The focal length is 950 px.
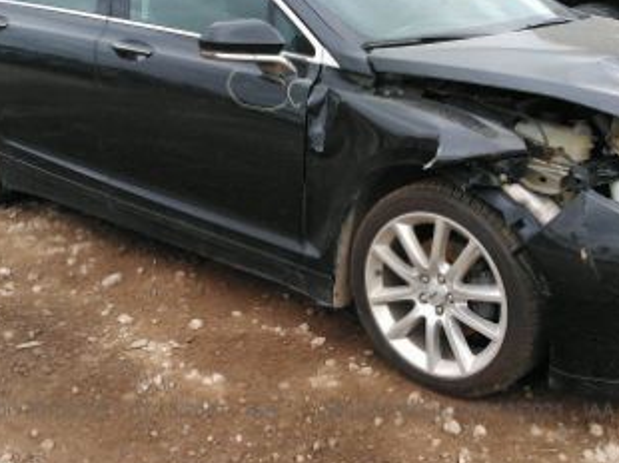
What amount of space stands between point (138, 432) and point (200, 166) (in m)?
1.12

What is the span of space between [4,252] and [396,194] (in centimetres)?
238

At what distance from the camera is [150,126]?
159 inches

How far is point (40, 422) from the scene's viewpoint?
342 cm

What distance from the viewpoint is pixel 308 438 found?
10.8 ft

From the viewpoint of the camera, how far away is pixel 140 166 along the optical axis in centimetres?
417

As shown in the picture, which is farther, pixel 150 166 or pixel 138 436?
pixel 150 166

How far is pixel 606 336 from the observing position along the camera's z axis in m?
3.02

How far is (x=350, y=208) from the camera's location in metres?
3.46

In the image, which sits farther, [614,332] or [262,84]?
[262,84]

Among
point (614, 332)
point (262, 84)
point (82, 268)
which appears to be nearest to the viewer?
point (614, 332)

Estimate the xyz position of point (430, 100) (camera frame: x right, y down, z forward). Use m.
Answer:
(0.42, -0.46, 3.32)

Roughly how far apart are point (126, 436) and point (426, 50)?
1.72 meters

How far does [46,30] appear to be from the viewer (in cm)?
445

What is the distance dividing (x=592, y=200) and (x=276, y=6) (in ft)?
4.67

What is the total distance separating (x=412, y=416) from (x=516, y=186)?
884 mm

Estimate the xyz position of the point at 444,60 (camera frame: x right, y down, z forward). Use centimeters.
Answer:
(48, -60, 334)

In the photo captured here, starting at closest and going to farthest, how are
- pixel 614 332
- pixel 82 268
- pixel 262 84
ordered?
1. pixel 614 332
2. pixel 262 84
3. pixel 82 268

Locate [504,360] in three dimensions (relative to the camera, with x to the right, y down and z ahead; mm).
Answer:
(645, 424, 3196)

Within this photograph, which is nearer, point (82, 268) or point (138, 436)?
point (138, 436)

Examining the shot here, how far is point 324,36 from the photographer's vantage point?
3.48m

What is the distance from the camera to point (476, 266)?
3263 mm

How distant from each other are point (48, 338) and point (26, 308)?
1.08 ft
